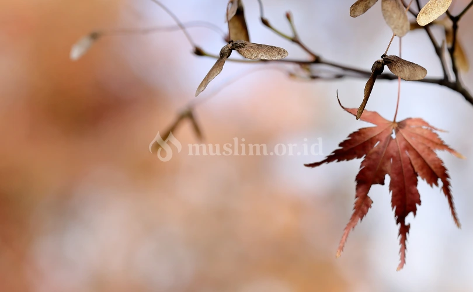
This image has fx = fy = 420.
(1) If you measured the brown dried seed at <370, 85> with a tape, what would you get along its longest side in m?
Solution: 0.018
